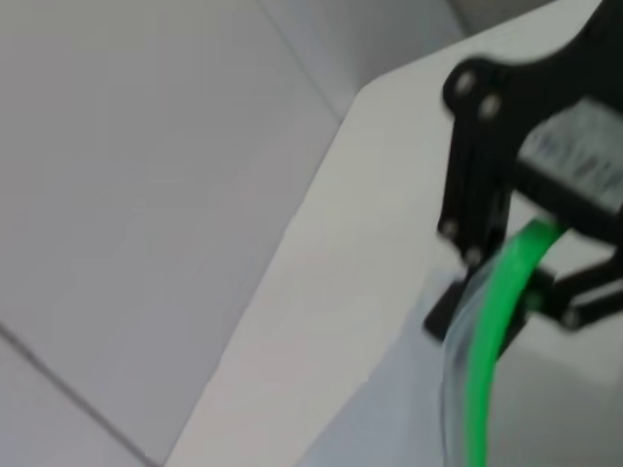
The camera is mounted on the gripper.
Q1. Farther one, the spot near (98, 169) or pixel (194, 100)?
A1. pixel (194, 100)

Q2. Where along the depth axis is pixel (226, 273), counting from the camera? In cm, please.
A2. 53.9

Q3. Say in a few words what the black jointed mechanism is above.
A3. A pale, flat surface.

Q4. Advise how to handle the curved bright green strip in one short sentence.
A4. Hold it gently and avoid bending it sharply.

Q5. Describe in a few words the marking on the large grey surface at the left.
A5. Thin, dark straight lines.

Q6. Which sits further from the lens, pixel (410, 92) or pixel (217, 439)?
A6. pixel (410, 92)

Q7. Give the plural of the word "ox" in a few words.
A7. Oxen.

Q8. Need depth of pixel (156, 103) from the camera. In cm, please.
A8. 51.4

